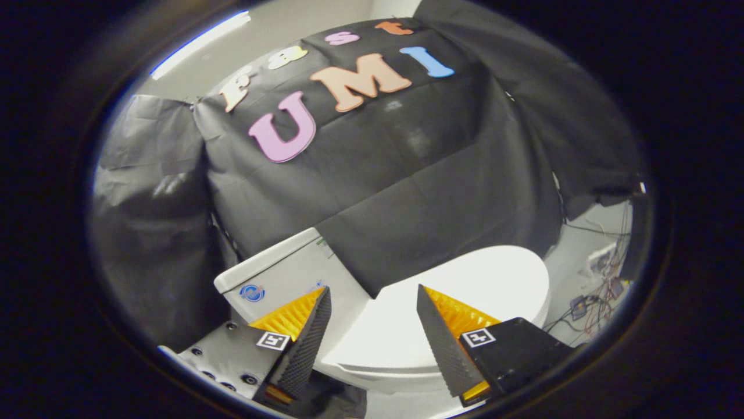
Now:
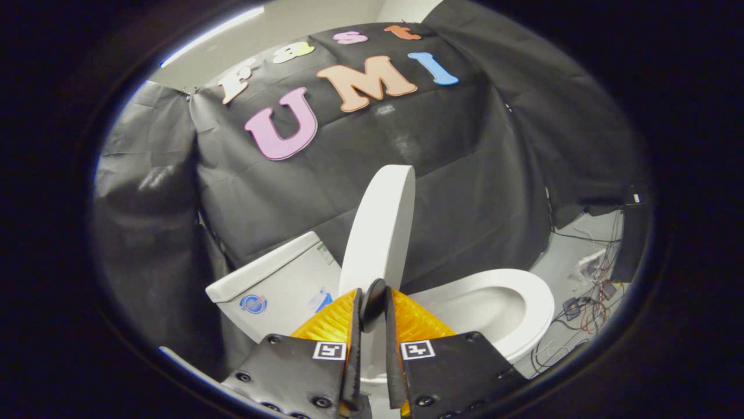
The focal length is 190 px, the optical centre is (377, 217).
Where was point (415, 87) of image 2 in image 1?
[409, 82]
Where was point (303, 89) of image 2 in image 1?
[299, 93]
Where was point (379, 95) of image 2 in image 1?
[373, 93]
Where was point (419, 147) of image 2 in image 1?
[418, 141]
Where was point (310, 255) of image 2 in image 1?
[309, 250]
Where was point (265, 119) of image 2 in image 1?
[266, 123]
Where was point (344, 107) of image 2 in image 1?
[339, 107]
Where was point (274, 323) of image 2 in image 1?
[269, 311]
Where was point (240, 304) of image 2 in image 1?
[240, 292]
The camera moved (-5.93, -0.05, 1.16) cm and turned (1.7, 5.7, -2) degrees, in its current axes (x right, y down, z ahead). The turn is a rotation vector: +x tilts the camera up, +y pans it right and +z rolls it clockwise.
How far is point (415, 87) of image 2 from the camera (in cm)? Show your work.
Match in image 1: (409, 82)
Lens distortion: too large to triangulate
Depth by eye ≈ 56.0 cm
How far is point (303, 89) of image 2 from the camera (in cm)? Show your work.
Match in image 1: (299, 93)
Lens distortion: too large to triangulate
Depth by eye ≈ 53.5 cm
